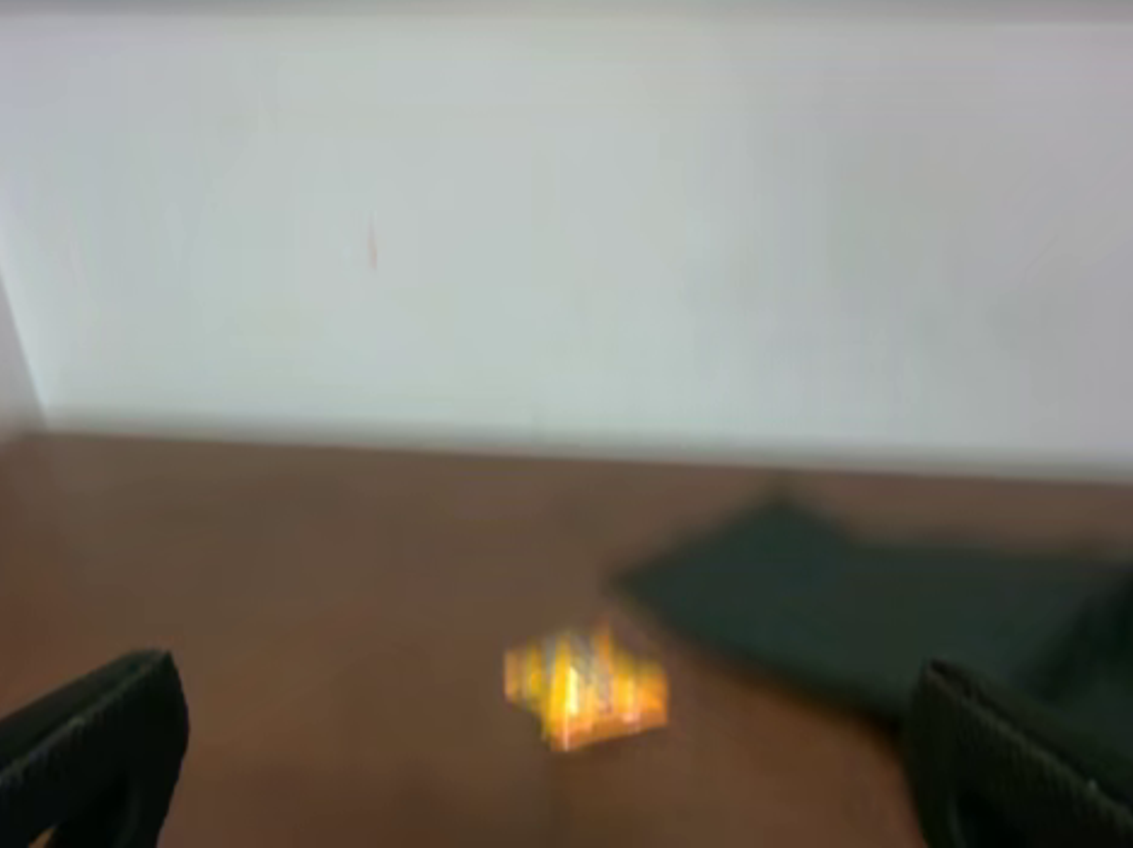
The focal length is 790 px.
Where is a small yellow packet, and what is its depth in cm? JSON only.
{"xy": [576, 680], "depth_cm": 41.5}
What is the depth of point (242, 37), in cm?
59.3
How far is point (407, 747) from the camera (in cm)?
41.6
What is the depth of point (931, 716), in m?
0.088
